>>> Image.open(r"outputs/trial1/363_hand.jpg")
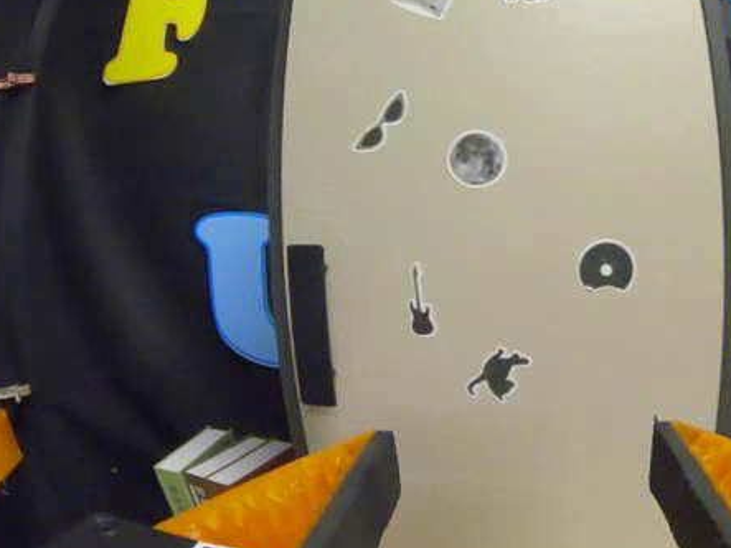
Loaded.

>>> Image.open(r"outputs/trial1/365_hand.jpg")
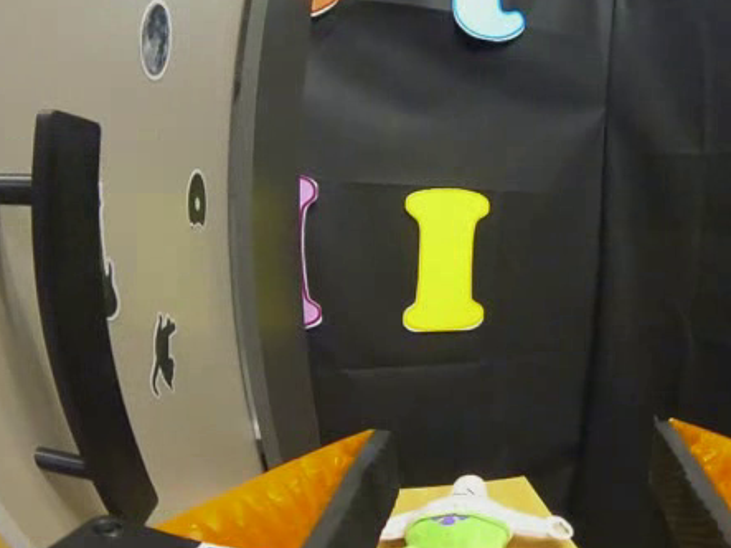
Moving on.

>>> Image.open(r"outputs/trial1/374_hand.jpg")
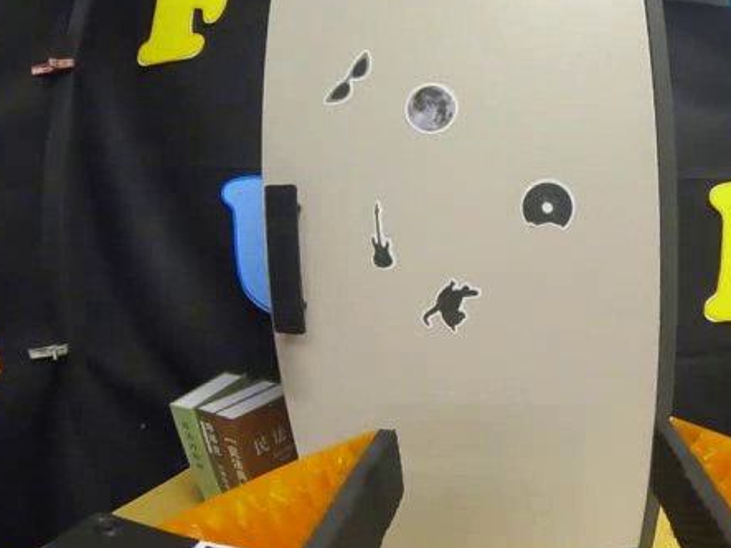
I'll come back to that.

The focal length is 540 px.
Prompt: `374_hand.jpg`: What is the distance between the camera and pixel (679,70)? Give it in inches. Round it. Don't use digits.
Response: Twenty-seven inches

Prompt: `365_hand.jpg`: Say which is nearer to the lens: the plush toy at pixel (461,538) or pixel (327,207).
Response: The plush toy at pixel (461,538)

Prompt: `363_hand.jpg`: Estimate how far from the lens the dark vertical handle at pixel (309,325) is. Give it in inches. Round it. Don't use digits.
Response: Seventeen inches

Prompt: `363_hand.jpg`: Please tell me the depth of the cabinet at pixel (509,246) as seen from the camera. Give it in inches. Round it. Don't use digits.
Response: Sixteen inches

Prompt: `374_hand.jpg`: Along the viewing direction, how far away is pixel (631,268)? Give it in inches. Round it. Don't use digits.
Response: Fourteen inches

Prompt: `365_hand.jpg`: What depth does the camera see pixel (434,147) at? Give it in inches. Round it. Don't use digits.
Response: Thirty-four inches

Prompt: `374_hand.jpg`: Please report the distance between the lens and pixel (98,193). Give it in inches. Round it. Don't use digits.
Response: Thirty-nine inches

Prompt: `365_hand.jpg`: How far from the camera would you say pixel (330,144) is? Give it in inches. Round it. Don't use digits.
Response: Thirty-three inches

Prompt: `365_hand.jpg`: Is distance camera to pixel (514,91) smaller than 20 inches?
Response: No

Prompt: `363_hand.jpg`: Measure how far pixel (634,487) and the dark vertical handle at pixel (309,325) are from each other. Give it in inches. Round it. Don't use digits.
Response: Thirteen inches

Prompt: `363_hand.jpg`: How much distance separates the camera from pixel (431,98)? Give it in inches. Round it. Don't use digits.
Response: Sixteen inches

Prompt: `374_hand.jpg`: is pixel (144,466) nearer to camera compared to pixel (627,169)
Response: No

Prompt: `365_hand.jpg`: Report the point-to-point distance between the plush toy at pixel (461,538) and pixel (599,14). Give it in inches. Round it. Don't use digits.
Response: Forty-two inches

